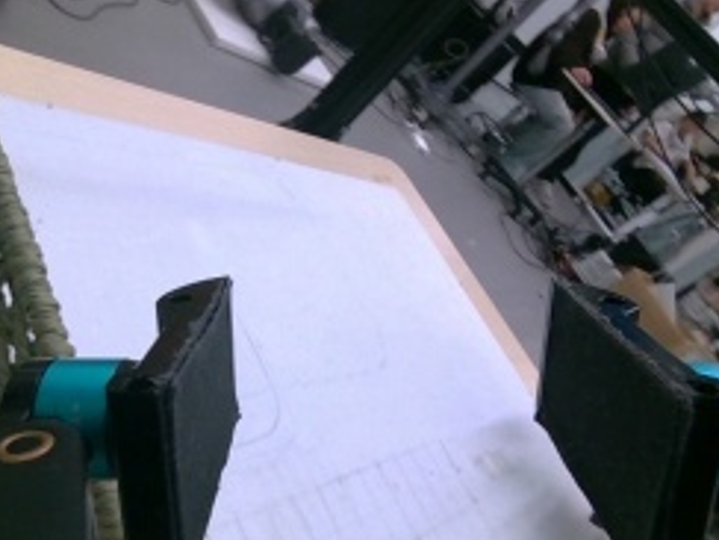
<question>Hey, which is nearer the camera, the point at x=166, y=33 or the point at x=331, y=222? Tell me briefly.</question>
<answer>It looks like the point at x=331, y=222 is nearer.</answer>
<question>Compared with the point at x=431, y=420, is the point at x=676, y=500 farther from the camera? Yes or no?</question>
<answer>No.</answer>
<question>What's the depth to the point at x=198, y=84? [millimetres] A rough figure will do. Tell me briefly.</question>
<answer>Close to 1948 mm.</answer>
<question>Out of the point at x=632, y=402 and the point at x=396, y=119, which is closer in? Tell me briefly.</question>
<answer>That's the point at x=632, y=402.</answer>
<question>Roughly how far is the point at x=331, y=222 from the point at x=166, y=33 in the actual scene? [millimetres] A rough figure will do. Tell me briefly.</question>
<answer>About 1724 mm.</answer>
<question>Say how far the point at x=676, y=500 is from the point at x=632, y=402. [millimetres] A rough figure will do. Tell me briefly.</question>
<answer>About 12 mm apart.</answer>
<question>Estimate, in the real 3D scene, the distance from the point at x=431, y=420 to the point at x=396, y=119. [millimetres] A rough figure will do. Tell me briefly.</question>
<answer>2790 mm</answer>
